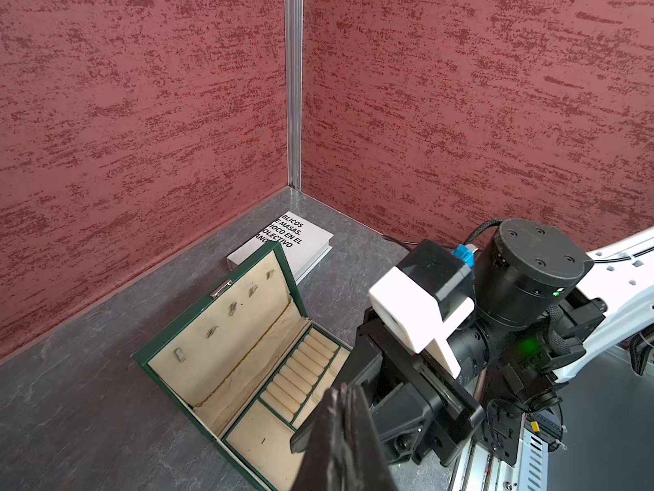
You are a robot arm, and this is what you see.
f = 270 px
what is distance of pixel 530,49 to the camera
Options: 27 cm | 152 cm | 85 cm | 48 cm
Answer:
48 cm
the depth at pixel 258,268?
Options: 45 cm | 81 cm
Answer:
45 cm
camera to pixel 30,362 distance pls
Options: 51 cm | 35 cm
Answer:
51 cm
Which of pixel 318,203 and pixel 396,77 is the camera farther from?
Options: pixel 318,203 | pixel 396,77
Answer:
pixel 318,203
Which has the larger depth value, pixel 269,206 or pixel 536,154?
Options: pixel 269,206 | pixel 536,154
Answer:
pixel 269,206
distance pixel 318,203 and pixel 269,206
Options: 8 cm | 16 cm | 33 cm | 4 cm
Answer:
16 cm
